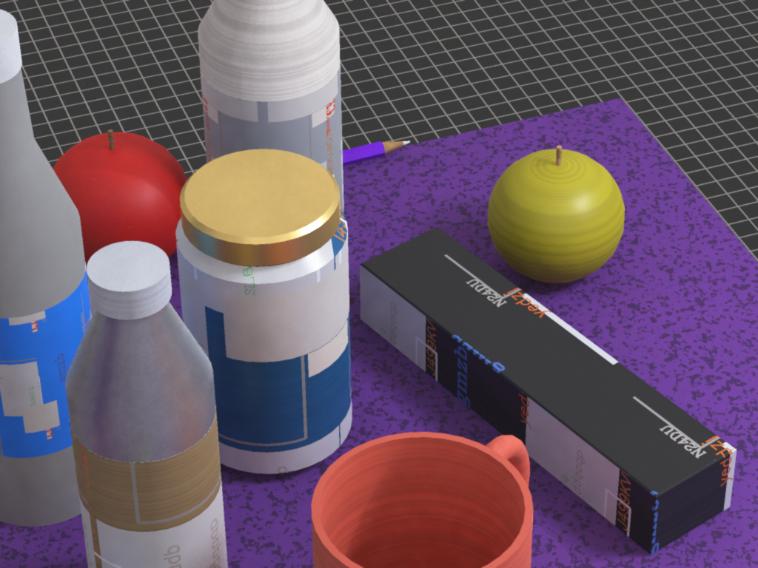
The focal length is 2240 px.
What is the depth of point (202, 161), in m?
2.338
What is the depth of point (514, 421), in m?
0.988
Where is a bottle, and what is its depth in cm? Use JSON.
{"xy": [143, 422], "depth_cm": 82.4}
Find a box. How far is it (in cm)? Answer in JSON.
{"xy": [548, 389], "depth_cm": 97.2}
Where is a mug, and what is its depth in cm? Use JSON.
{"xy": [425, 504], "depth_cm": 88.7}
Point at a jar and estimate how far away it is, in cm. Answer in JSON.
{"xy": [269, 305], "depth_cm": 91.6}
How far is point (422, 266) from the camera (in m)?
1.041
